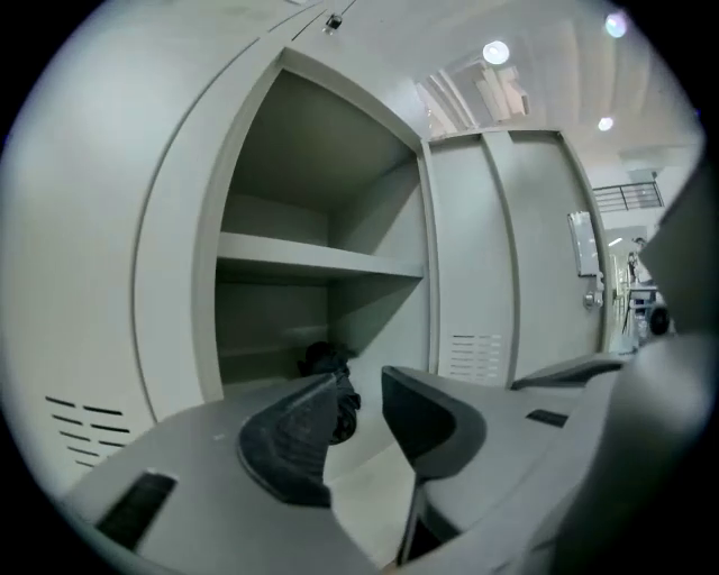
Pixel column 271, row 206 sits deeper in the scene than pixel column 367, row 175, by 96mm.
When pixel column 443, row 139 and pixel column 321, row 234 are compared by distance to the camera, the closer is pixel column 443, row 139.
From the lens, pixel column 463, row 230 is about 210mm away.
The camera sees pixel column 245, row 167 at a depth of 280mm.
